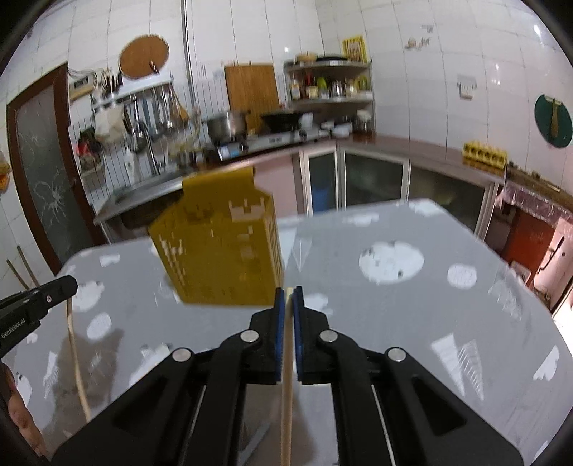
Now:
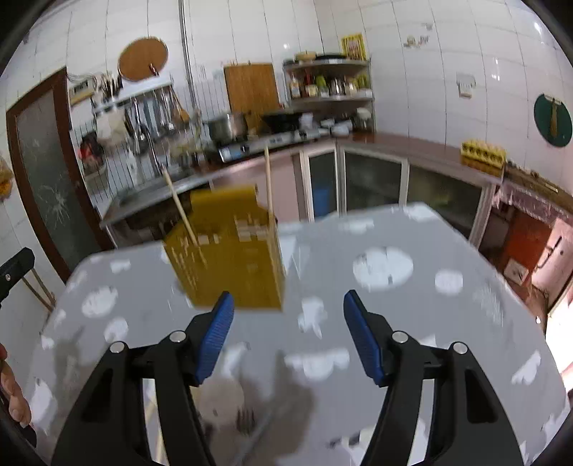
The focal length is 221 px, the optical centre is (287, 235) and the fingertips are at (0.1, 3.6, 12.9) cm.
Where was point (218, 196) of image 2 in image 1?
[212, 178]
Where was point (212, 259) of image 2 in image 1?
[202, 248]
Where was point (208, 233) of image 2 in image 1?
[200, 220]
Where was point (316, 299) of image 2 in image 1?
[319, 295]
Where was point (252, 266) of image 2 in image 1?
[247, 256]
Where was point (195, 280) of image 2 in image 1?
[184, 273]
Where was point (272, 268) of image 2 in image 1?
[270, 256]
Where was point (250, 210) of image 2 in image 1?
[247, 196]
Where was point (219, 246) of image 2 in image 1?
[211, 232]
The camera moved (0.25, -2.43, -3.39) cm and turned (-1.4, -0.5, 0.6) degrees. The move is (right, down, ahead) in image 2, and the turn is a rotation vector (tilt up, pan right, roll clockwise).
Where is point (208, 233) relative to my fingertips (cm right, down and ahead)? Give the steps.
Same point in image 1: (200, 220)
Lens distortion: too large to triangulate
Depth ~ 34.1 cm
Right of the camera ~ -12.7 cm
Down from the camera ~ -0.2 cm
Offset = (right, down, depth) - fingertips = (-12.7, -0.2, 34.1) - (0.1, 3.6, 12.9) = (-12.8, -3.8, 21.2) cm
Is that point where the fingertips would close? no
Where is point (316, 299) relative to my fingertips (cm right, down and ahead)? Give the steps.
Same point in image 1: (319, 295)
Lens distortion: too large to triangulate
Depth ~ 32.3 cm
Right of the camera ~ 4.3 cm
Down from the camera ~ 9.7 cm
Offset = (right, down, depth) - fingertips = (4.3, 9.7, 32.3) - (0.1, 3.6, 12.9) = (4.2, 6.1, 19.4) cm
Is that point where the fingertips would close? no
